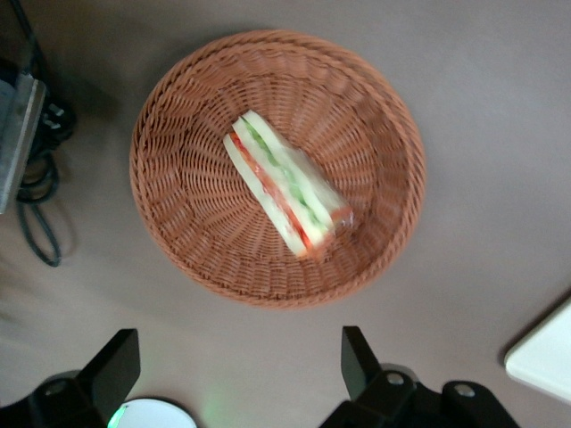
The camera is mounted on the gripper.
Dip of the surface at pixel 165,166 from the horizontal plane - 63°
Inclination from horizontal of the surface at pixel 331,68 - 62°
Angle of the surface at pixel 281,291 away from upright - 33°
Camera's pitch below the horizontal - 64°
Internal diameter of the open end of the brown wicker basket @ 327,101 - 27 cm
